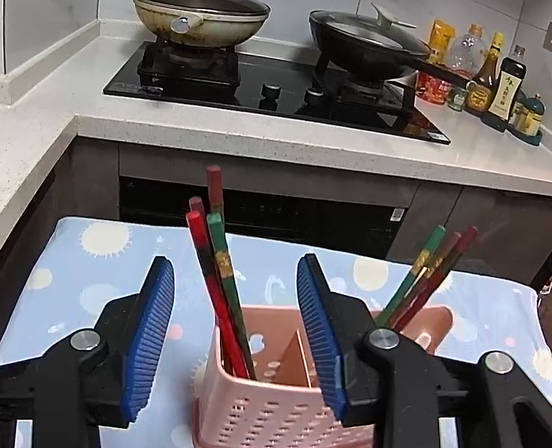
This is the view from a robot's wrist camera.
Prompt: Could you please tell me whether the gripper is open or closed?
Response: The gripper is open.

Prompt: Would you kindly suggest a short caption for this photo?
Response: A gripper at work in a kitchen

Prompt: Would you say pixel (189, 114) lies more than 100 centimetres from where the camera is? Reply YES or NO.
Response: NO

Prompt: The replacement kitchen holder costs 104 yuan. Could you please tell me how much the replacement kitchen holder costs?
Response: The replacement kitchen holder costs 104 yuan.

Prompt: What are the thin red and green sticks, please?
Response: Chopsticks

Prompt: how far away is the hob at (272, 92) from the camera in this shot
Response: Estimated at 76.7 centimetres.

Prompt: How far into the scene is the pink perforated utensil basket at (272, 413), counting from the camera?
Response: I'd say 24.2 centimetres.

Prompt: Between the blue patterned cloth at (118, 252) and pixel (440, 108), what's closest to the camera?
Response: The blue patterned cloth at (118, 252) is in front.

